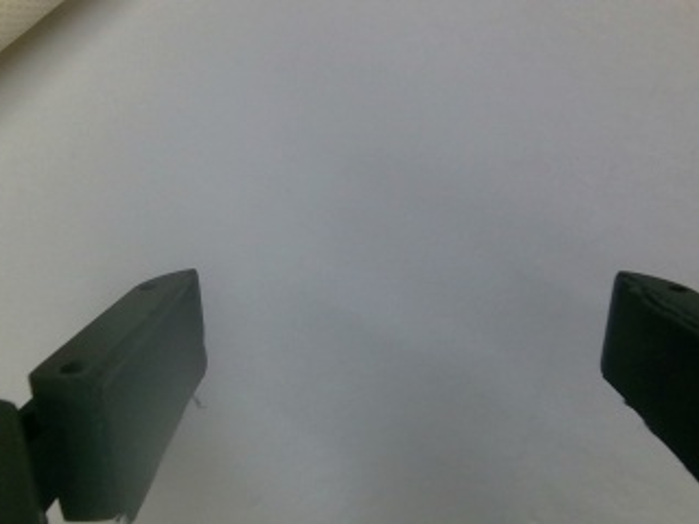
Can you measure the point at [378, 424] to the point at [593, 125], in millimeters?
approx. 179 mm
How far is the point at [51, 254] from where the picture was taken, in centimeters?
approx. 18.4 cm
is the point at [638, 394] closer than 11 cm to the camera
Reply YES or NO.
YES
